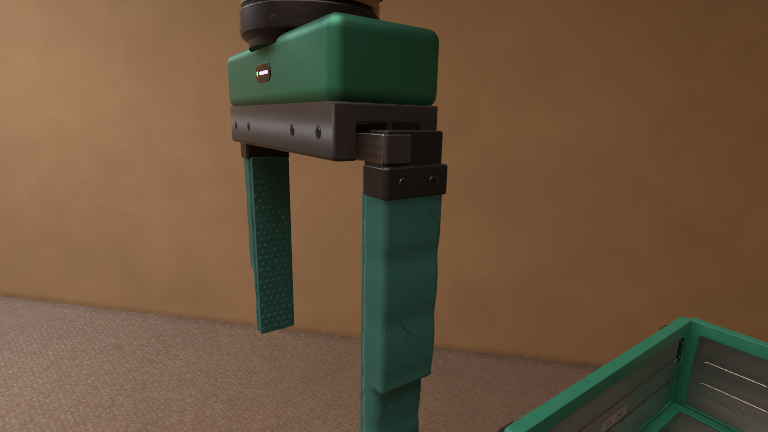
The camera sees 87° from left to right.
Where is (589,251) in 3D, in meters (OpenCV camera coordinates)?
(1.076, 0.186, 2.121)

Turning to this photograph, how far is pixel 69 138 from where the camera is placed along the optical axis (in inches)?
99.93

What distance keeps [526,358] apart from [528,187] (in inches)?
38.87

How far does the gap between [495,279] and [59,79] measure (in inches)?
112.27

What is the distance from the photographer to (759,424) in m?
0.602

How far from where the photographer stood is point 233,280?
8.378ft

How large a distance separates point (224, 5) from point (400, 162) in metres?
2.484

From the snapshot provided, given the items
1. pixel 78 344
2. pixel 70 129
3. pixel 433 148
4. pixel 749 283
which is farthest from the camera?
pixel 70 129

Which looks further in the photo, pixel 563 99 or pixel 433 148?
pixel 563 99

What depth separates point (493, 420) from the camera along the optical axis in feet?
5.996

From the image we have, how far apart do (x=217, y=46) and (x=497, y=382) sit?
234.9cm

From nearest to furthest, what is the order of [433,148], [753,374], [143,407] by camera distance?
[433,148] < [753,374] < [143,407]

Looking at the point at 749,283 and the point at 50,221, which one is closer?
the point at 749,283

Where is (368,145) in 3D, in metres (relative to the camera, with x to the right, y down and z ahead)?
(-0.005, -0.024, 0.137)

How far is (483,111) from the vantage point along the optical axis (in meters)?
2.061

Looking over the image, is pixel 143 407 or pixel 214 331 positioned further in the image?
pixel 214 331

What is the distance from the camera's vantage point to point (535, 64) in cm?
197.0

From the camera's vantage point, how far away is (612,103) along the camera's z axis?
1.947 metres

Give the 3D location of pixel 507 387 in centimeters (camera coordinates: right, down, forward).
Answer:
(62.7, 87.1, 205.8)

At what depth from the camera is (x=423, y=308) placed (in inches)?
6.02

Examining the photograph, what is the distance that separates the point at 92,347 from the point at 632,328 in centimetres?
301.1

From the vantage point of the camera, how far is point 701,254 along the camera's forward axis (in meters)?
2.026

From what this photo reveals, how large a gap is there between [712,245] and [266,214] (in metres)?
2.445
